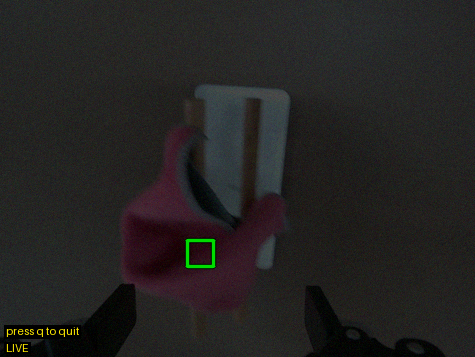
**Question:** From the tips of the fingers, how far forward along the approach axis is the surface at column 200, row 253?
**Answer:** 0.048m

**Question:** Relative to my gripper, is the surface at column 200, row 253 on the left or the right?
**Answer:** Left

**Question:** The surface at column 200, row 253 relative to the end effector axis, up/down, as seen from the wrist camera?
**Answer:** Up: 0.005m

